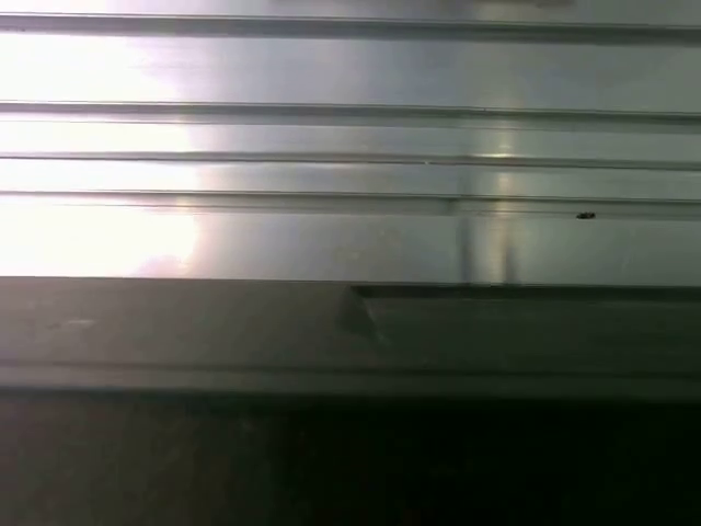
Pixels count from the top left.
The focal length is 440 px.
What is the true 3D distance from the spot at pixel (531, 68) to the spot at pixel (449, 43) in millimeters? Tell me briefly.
Around 40 mm, point to point.
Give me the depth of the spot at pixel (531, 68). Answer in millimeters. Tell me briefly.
199 mm from the camera.
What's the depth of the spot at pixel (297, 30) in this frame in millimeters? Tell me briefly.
195 mm from the camera.
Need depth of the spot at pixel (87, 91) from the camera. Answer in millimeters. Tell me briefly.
The spot at pixel (87, 91) sits about 197 mm away.
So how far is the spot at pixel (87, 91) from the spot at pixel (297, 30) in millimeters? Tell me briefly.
roughly 100 mm
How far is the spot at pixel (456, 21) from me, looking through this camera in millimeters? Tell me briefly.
I'd say 192 mm.
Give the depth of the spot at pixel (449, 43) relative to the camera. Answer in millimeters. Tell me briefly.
I'd estimate 198 mm.
